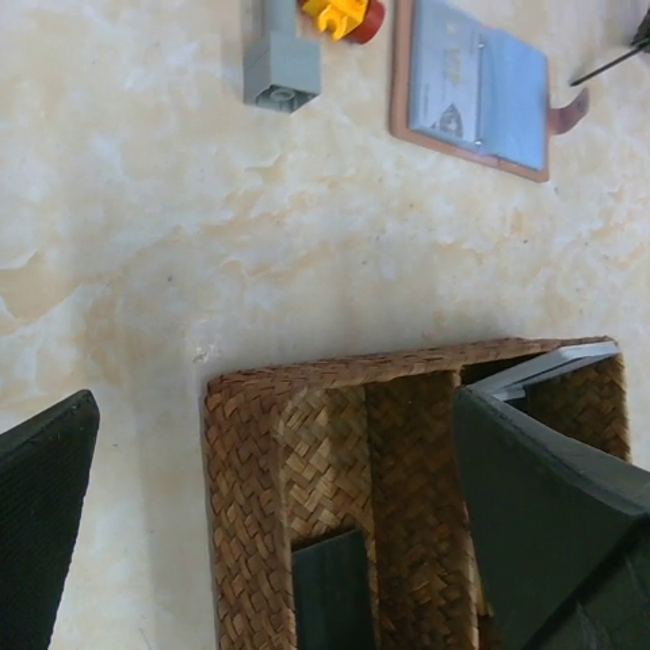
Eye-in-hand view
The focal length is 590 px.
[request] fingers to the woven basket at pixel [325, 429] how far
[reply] 8.3 inches
